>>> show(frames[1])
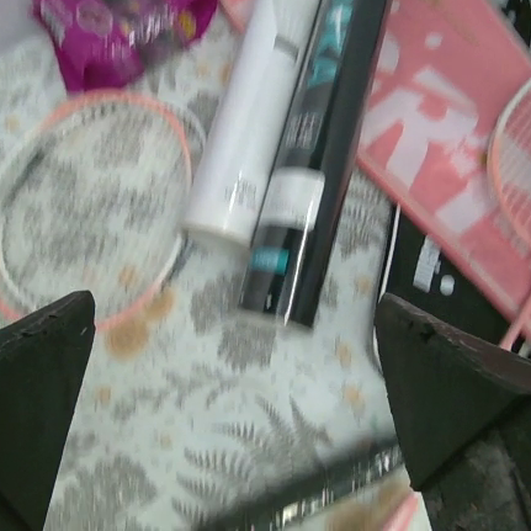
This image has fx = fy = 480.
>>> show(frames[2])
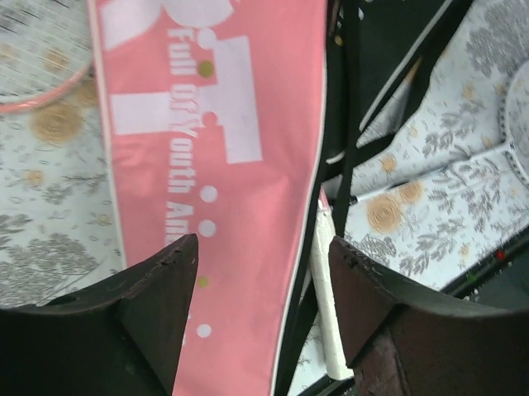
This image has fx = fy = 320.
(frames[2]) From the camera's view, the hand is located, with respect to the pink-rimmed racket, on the right.
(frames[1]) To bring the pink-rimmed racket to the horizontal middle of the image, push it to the right.
